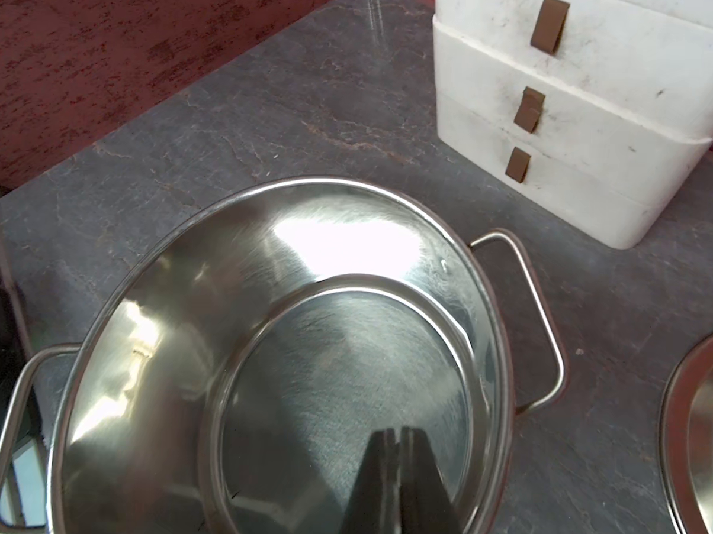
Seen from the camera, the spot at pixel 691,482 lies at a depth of 306 millimeters.
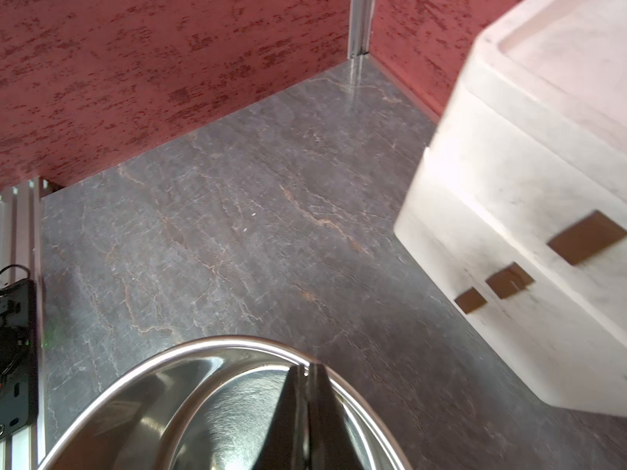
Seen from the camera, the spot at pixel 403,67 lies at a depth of 550 millimeters.
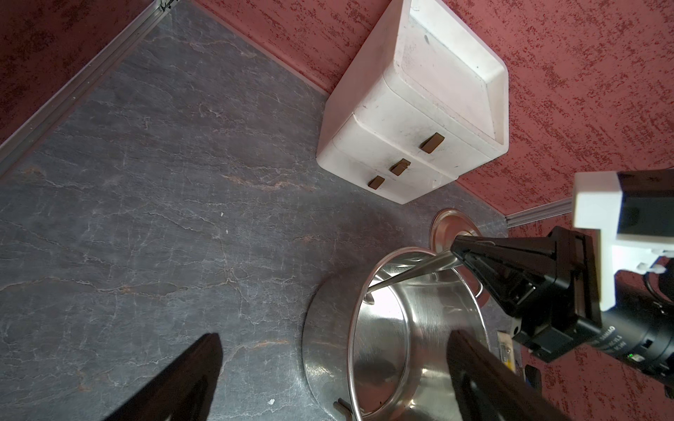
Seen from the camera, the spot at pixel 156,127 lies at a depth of 385 millimeters.
